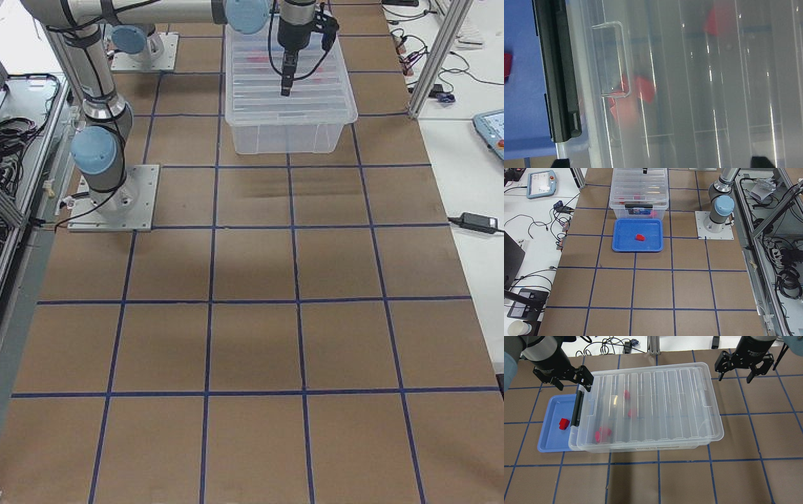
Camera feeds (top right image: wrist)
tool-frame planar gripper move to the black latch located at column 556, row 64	10.2 cm left and 3.2 cm up
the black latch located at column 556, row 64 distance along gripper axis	16.9 cm
